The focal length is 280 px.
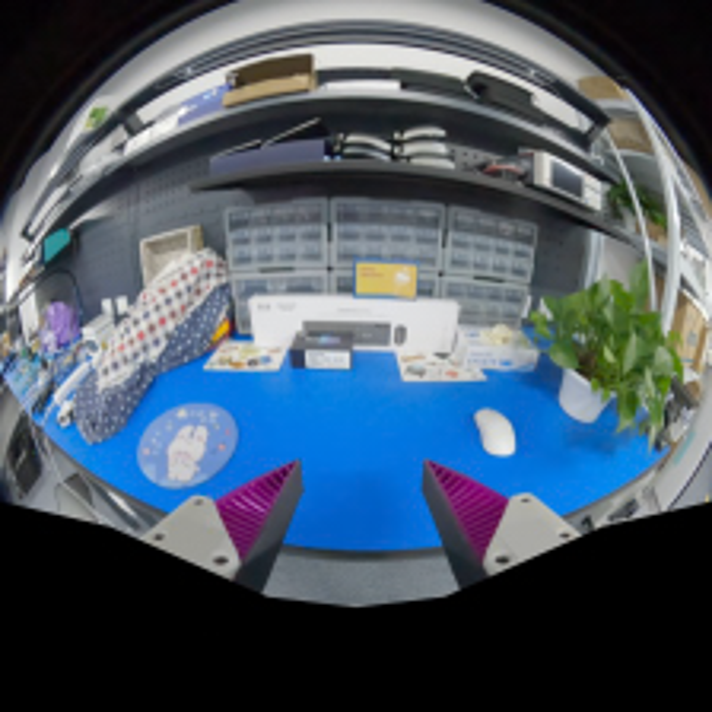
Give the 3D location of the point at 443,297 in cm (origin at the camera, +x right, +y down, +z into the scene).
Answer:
(23.1, -15.4, 70.8)

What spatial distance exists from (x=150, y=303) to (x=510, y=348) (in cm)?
92.5

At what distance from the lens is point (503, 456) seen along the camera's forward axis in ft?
1.338

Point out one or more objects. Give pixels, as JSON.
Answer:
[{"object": "plant", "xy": [621, 344]}, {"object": "shelves", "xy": [383, 173]}]

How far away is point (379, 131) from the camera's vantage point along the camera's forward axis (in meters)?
0.604

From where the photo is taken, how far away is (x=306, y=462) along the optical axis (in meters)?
0.411

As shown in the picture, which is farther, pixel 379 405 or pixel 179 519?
pixel 379 405

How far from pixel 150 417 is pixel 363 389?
0.474 metres

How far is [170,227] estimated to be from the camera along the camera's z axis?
0.750 meters

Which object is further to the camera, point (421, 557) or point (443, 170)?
point (443, 170)

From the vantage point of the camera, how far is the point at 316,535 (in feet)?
0.988

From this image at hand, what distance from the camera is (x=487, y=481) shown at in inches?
14.47

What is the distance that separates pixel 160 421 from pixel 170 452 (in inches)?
4.05

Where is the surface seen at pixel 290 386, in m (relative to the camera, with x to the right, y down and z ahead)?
(-0.141, 0.067, 0.586)

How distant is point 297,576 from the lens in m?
0.822

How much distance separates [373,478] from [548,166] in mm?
717

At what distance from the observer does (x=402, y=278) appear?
0.623m

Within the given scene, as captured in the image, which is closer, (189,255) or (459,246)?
(459,246)
